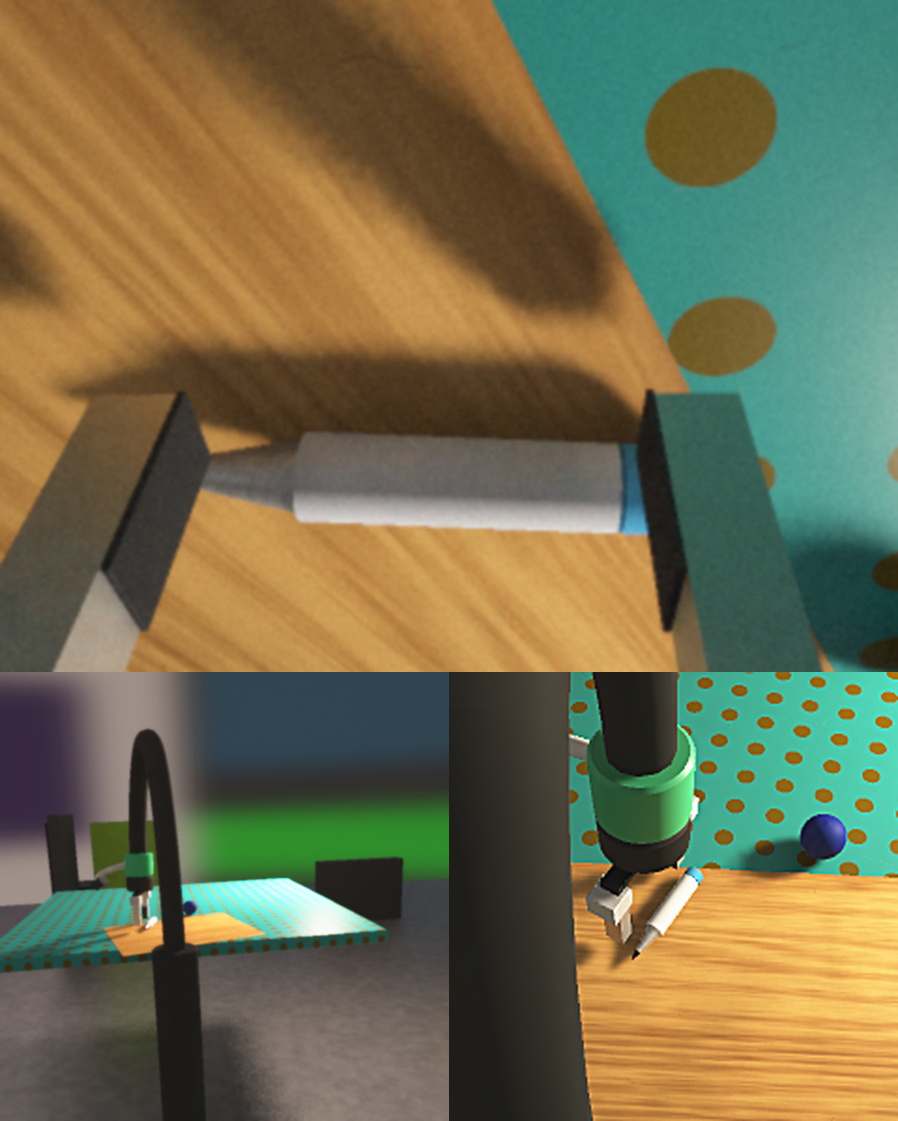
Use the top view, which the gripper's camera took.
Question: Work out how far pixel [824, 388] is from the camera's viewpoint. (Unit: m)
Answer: approx. 0.134 metres

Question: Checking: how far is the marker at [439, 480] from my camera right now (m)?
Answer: approx. 0.137 metres

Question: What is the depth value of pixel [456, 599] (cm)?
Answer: approx. 18.7 centimetres

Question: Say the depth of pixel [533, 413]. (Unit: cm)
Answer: approx. 14.3 centimetres

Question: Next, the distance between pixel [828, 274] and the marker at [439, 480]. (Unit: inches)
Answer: approx. 2.8 inches

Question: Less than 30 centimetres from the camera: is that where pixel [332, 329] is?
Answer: yes

